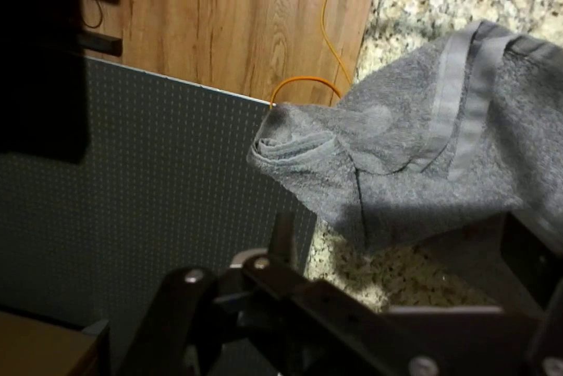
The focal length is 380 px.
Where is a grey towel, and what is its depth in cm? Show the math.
Pixel: (489, 128)
Edges: (453, 228), (462, 30)
Span in pixels = √((462 − 453)² + (228 − 30)²) = 198 px
Actual span ≈ 16.5 cm
Depth = focal length × actual span ÷ span in pixels = 380 × 16.5 ÷ 198 = 31.7 cm
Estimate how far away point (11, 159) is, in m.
1.396
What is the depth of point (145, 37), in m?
1.228
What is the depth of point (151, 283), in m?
1.540
